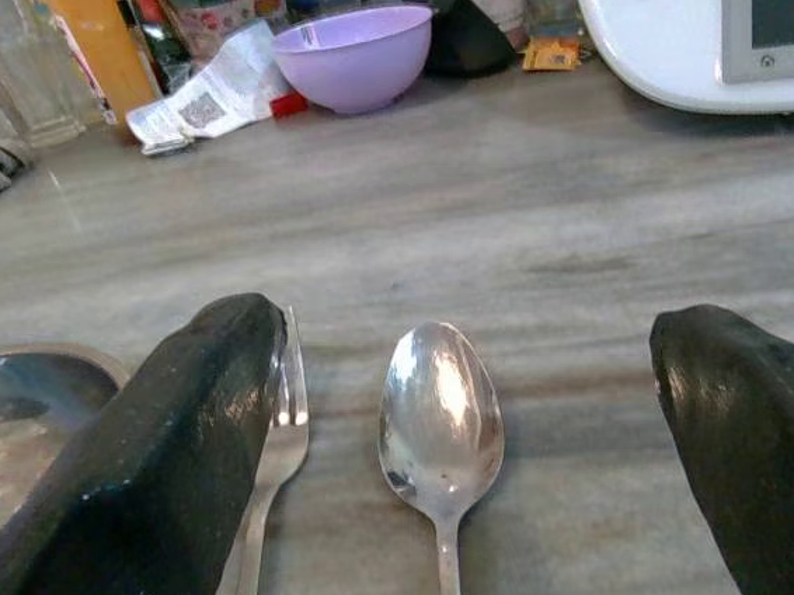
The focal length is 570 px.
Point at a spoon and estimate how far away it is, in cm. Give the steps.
Position in the image: (442, 421)
Edges: (389, 485), (491, 485)
Span in pixels = 491 - 389 = 102 px
Actual span ≈ 3.0 cm
Distance = focal length * actual span / span in pixels = 570 * 3.0 / 102 = 16.8 cm
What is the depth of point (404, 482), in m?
0.168
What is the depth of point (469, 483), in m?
0.163
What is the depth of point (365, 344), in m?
0.231
